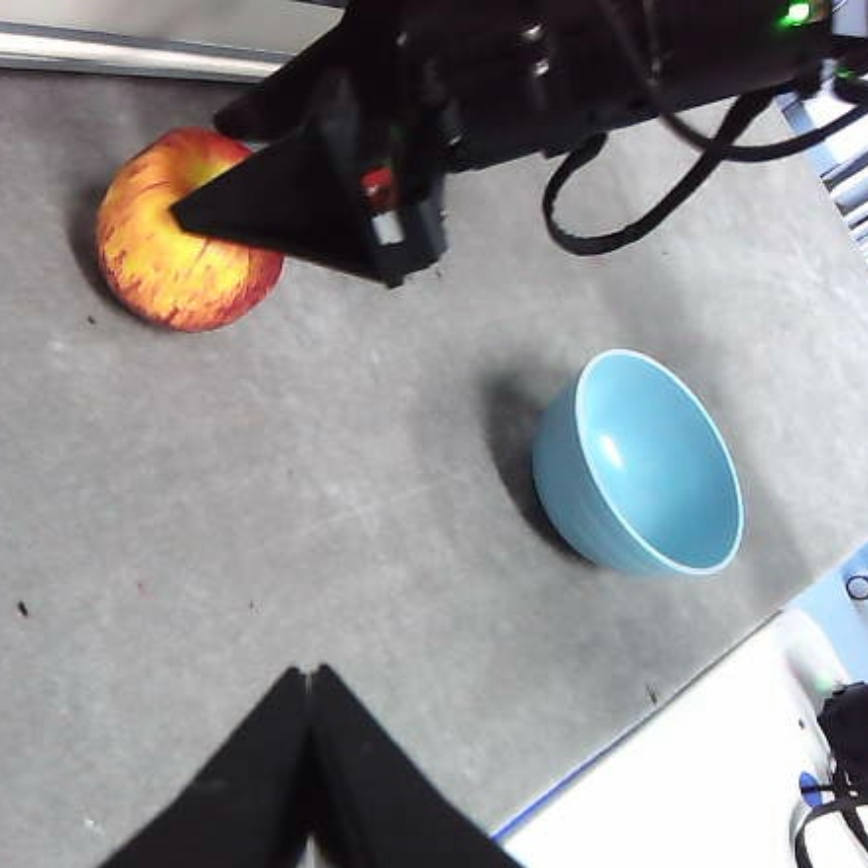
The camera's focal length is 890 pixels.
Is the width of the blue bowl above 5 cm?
Yes
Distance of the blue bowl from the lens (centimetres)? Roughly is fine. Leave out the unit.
51
